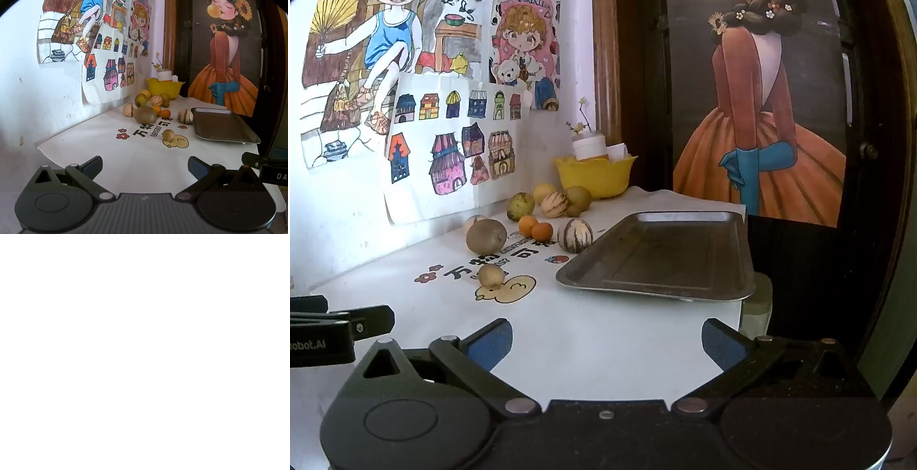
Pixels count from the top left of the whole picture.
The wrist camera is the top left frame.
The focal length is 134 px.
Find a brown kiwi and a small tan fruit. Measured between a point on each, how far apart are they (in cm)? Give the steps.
Brown kiwi: at (145, 115), depth ~ 36.7 cm
Small tan fruit: at (168, 135), depth ~ 29.3 cm
Gap in the image plane ~ 7.2 cm
Depth gap = 36.7 - 29.3 = 7.4 cm
Distance = sqrt(gap in the image plane**2 + depth gap**2) = sqrt(7.2**2 + 7.4**2) = 10.3 cm
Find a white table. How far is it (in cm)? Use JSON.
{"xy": [136, 158], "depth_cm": 23.7}
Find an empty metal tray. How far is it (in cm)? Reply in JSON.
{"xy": [223, 126], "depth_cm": 40.0}
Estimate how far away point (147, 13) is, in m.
0.555
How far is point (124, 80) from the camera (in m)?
0.504
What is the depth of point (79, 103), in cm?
33.1
